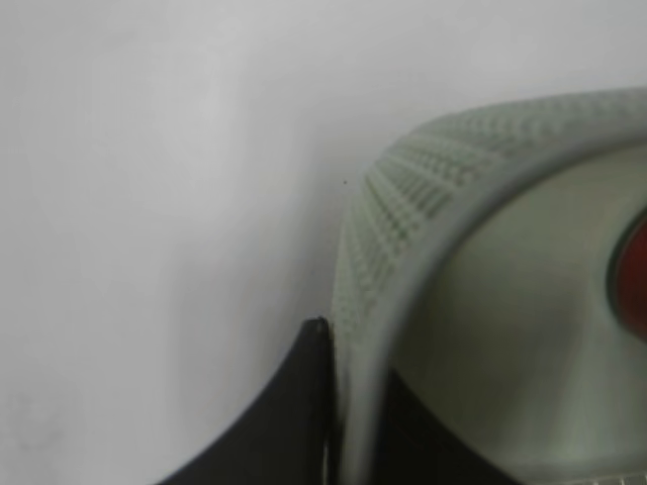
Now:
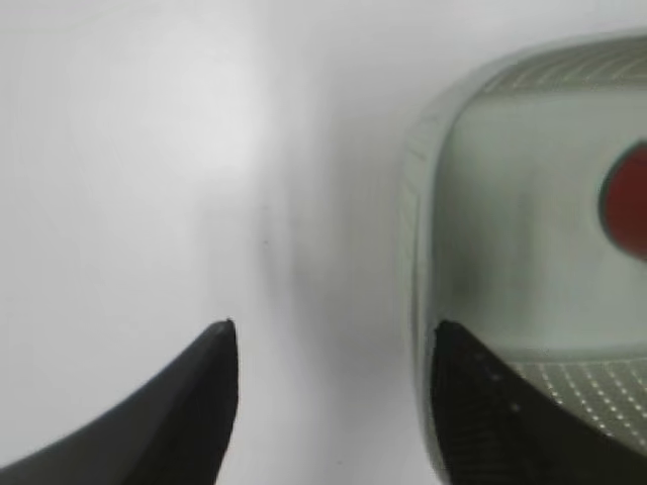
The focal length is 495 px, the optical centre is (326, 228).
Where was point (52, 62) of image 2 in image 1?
out of view
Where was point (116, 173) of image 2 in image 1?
out of view
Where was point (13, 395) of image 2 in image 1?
out of view
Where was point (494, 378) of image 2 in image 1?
on the gripper
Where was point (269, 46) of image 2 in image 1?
out of view
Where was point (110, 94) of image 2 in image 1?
out of view
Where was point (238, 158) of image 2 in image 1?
out of view
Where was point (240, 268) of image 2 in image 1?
out of view
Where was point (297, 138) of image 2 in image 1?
out of view
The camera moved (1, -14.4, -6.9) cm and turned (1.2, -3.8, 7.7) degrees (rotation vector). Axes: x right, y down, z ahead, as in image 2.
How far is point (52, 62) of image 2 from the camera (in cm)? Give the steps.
Match in image 1: out of view, so can't triangulate
Estimated depth ≈ 22.0 cm
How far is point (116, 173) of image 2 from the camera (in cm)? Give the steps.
Match in image 1: out of view, so can't triangulate
Estimated depth ≈ 23.2 cm
